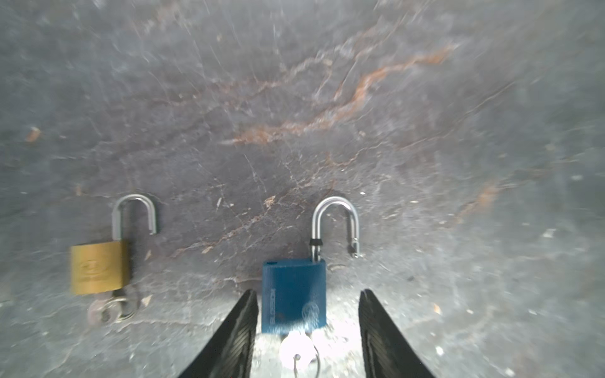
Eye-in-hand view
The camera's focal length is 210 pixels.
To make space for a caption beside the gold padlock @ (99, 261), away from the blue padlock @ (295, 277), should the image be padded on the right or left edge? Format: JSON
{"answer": "left"}
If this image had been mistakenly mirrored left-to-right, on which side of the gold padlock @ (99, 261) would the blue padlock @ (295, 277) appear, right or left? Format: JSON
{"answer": "left"}
